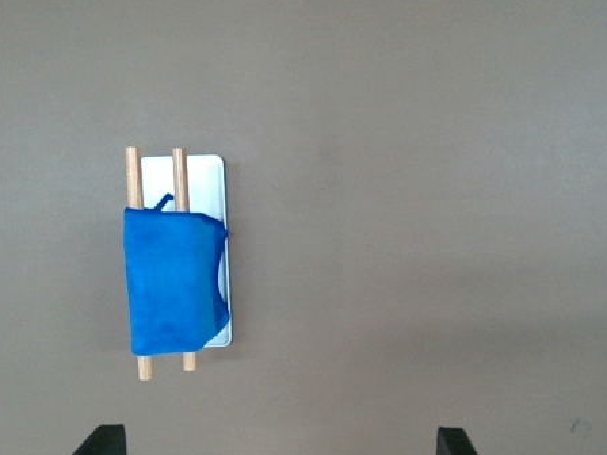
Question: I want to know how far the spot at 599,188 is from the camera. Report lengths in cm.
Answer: 65.8 centimetres

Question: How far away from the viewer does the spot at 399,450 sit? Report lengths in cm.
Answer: 66.7 centimetres

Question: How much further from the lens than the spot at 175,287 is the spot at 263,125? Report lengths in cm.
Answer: 11.3 centimetres

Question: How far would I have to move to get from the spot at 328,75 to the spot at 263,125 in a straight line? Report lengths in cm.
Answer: 10.1 centimetres

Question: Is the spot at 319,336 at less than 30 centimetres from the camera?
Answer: no

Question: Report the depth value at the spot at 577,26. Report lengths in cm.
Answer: 65.6 centimetres

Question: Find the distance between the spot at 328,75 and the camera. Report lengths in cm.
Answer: 66.1 centimetres

